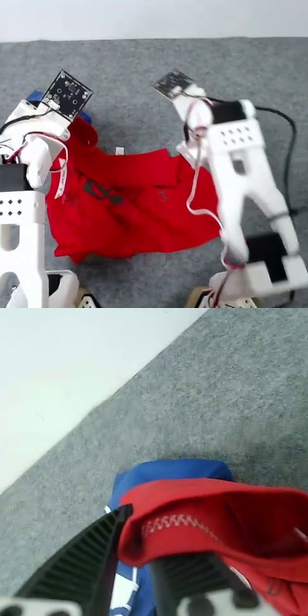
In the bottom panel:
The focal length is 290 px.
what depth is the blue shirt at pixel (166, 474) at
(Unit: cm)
25.6 centimetres.

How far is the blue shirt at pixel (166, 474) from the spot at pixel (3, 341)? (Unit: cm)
26.1 centimetres.

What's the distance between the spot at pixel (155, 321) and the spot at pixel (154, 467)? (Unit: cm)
22.8 centimetres.

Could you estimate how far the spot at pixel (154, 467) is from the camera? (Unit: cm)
26.5 centimetres.

